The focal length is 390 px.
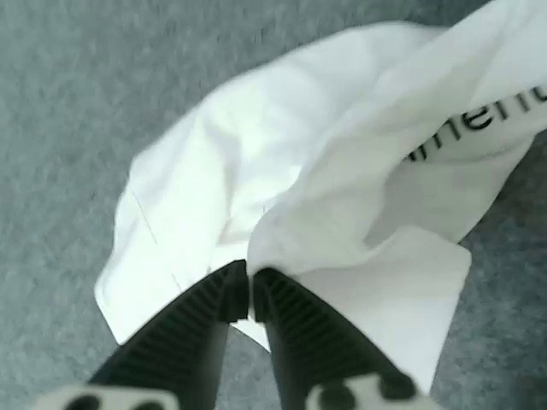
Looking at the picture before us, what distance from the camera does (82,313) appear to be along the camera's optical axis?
0.972ft

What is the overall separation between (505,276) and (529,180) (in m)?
0.048

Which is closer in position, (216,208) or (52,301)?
(216,208)

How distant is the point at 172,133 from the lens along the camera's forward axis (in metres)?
0.261

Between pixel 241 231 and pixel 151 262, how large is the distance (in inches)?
2.71

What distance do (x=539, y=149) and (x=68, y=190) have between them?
0.310 m

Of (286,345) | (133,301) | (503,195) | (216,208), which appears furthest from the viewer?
(133,301)

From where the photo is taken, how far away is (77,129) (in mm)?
300

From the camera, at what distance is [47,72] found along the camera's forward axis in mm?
312

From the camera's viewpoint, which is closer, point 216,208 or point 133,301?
point 216,208

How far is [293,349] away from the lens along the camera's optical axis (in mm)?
92

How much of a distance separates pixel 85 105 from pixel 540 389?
33.8cm

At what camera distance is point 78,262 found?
0.299 metres

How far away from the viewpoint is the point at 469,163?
0.180 metres

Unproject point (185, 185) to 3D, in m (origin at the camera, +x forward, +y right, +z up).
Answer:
(0.235, -0.053, 0.012)

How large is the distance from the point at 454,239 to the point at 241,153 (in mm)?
121

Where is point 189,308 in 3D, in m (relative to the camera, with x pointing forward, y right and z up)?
(0.105, -0.022, -0.028)

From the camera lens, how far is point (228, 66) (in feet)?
0.823

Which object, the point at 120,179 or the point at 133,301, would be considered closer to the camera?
the point at 133,301

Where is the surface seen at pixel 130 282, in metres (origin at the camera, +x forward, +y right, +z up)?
(0.258, -0.094, -0.051)

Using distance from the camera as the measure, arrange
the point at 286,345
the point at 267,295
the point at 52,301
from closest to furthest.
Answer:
the point at 286,345 < the point at 267,295 < the point at 52,301

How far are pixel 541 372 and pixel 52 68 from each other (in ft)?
1.252

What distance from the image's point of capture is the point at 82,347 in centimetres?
29.6
